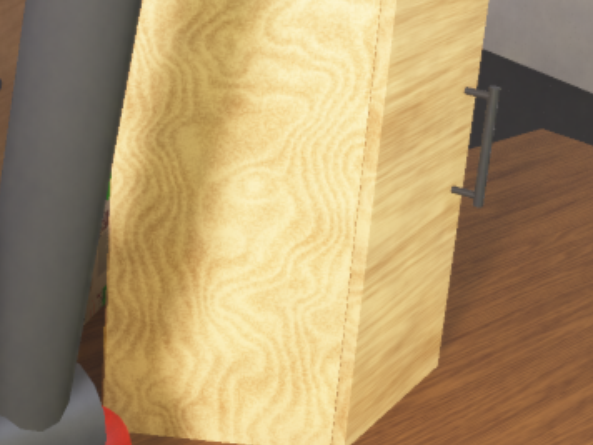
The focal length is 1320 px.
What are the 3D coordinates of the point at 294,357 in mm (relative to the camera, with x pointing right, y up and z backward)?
(-3, -128, -1270)

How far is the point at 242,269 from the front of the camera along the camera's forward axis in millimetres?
1237

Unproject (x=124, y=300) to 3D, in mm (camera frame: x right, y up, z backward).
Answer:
(-163, -74, -1253)

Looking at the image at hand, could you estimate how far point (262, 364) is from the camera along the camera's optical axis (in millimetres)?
1274

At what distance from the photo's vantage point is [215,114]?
1.180 m

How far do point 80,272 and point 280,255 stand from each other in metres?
0.365

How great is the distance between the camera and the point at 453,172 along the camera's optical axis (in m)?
1.375

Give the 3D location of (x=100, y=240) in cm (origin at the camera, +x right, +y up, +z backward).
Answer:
(-22.3, -2.1, -150.6)

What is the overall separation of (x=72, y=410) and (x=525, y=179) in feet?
4.146

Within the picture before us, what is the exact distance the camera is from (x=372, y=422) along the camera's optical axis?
4.453 ft

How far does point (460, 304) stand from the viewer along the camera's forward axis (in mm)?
1651

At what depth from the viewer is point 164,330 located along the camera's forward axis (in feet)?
4.147

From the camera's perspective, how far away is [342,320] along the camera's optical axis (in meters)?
1.253

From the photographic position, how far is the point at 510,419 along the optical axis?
140.3cm
